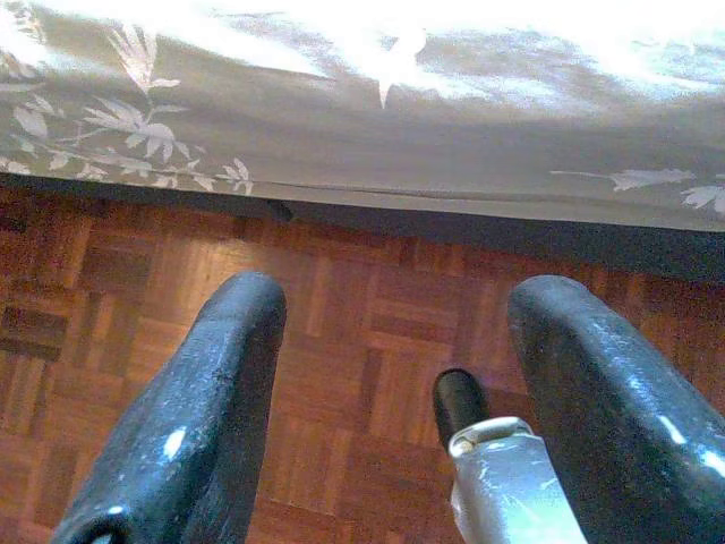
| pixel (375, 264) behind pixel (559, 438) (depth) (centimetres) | 63 |
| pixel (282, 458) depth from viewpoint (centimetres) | 69 |
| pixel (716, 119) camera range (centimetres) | 27 |
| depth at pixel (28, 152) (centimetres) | 49 |
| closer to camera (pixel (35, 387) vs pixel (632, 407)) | pixel (632, 407) |
